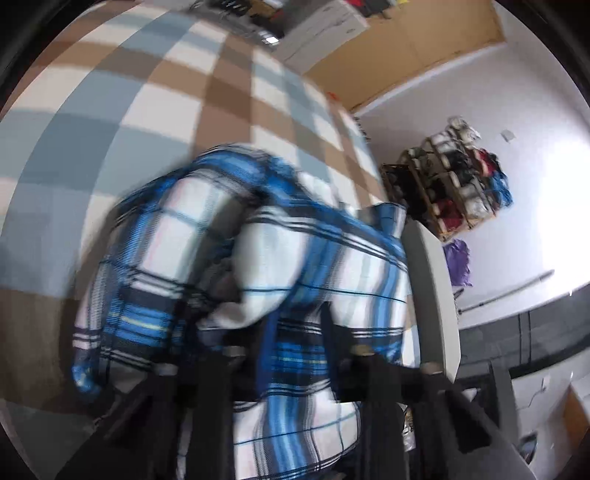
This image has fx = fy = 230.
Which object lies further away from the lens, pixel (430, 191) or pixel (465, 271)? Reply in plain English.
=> It would be pixel (430, 191).
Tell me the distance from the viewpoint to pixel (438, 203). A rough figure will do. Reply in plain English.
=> That's 1.08 metres.
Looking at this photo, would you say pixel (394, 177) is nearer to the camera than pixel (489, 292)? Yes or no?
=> No
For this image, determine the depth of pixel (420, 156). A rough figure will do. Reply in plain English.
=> It's roughly 1.17 metres from the lens.
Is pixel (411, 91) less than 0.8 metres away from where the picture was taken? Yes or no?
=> No
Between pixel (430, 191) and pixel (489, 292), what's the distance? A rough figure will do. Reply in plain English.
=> Estimated: 0.72 metres.
